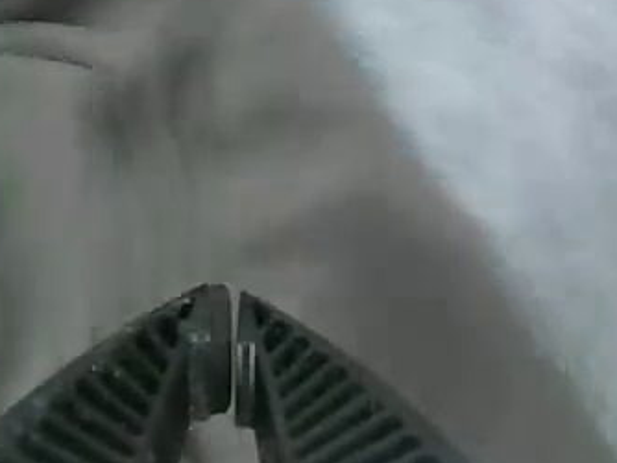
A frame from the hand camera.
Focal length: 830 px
closer: the surface at (61, 441) or the surface at (37, 104) = the surface at (61, 441)
Euclidean the surface at (61, 441)–the surface at (593, 340) = 15.7 cm
the surface at (117, 445) distance from the surface at (296, 24) = 11.8 cm
line length the surface at (37, 104) to the surface at (187, 52) = 3.5 cm
